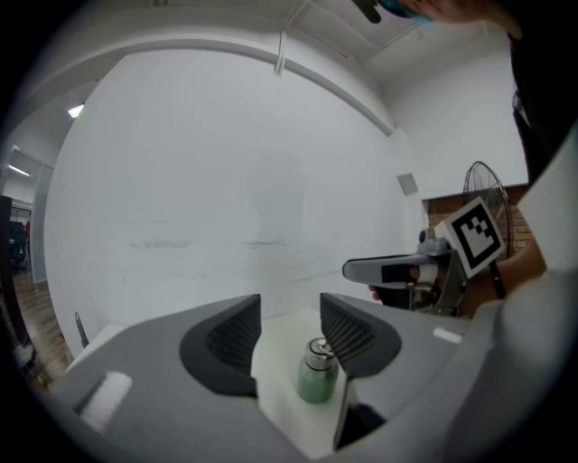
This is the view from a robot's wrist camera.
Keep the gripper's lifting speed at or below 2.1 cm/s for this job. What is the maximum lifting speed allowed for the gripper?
2.1 cm/s

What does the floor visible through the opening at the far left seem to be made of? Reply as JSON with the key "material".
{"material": "wood"}

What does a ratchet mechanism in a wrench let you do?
It lets you keep turning a fastener in one direction without removing and repositioning the wrench after each stroke.

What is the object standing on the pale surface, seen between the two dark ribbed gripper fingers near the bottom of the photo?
It is a small green container with a silvery top.

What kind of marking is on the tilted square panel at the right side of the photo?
A black and white square-grid marker

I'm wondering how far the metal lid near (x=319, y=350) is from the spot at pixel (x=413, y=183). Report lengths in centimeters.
The segment joining the spot at pixel (x=413, y=183) and the metal lid near (x=319, y=350) has a length of 147.3cm.

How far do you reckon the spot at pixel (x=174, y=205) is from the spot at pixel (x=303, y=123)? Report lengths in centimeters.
In the real scene, the spot at pixel (x=174, y=205) and the spot at pixel (x=303, y=123) are separated by 66.2cm, point to point.

